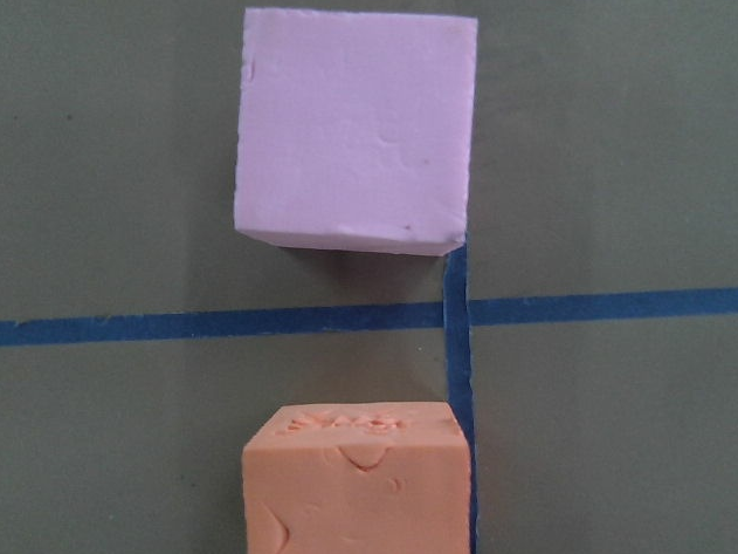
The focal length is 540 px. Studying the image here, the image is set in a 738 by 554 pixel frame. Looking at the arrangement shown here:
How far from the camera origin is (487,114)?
0.686ft

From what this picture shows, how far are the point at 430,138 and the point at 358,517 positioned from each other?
106 mm

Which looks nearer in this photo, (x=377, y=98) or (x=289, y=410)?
(x=377, y=98)

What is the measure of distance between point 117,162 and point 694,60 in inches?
8.89

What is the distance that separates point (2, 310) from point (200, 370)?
0.082 meters

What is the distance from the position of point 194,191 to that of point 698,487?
0.221m

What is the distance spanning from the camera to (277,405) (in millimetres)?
209

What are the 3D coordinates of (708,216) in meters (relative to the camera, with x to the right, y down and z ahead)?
(0.129, -0.023, 0.206)

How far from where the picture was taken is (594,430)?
0.672 feet

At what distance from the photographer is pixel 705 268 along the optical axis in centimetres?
20.5

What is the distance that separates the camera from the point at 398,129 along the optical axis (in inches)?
5.73

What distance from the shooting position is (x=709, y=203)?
8.10 inches

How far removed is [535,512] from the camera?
0.674 feet

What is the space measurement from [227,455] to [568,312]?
14.1 cm

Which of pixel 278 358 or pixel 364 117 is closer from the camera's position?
pixel 364 117

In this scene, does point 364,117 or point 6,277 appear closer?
point 364,117

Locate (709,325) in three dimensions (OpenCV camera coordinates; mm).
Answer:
(128, 18, 204)

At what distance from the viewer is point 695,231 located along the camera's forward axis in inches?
8.10

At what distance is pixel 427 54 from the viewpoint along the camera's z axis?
14.4cm

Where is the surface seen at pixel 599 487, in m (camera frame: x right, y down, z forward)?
(0.087, 0.079, 0.204)

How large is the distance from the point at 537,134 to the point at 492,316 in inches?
2.84
